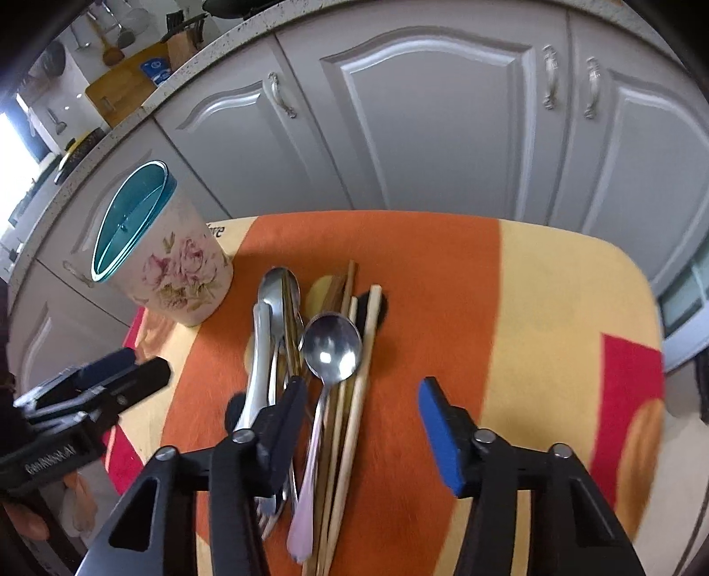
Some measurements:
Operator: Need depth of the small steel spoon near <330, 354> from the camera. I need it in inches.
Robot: 6.5 in.
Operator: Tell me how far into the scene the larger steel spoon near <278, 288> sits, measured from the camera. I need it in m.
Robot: 0.194 m.
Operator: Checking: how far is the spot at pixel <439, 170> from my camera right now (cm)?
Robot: 44.3 cm.
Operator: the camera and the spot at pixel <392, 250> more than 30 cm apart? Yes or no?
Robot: No.
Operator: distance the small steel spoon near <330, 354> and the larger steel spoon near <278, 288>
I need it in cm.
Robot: 6.6 cm.
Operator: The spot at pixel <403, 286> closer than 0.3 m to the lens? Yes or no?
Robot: Yes.
